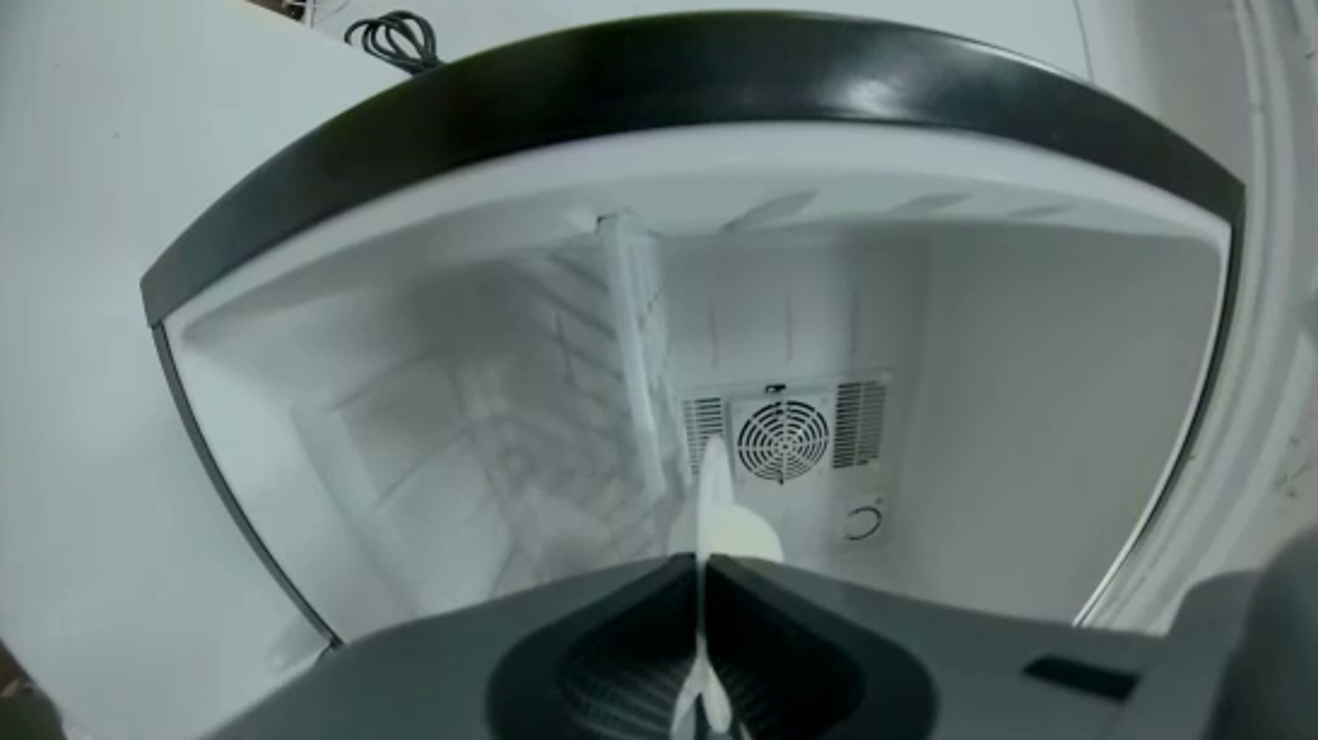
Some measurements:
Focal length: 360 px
Let's figure out how wide the round fan grille at (784, 439) is.
Answer:
81 mm
From where this photo was taken, how far away is the round fan grille at (784, 439)?
Answer:
303 mm
